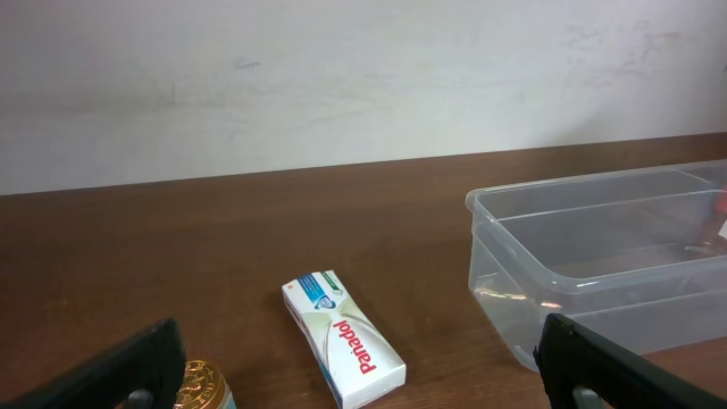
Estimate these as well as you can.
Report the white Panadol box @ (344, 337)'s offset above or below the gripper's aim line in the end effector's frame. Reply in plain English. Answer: The gripper should go 13.7cm down.
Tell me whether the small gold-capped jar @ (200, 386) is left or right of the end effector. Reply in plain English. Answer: It's left for the small gold-capped jar @ (200, 386).
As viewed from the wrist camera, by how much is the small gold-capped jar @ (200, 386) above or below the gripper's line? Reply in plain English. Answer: 11.6cm down relative to the gripper axis.
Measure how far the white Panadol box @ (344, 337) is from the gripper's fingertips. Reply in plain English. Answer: It's 19.1cm.
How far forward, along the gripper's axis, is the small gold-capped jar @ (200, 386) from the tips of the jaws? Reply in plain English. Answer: About 7.3cm, forward only.
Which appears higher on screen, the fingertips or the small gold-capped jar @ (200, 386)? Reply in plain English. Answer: The fingertips are higher in the photo.
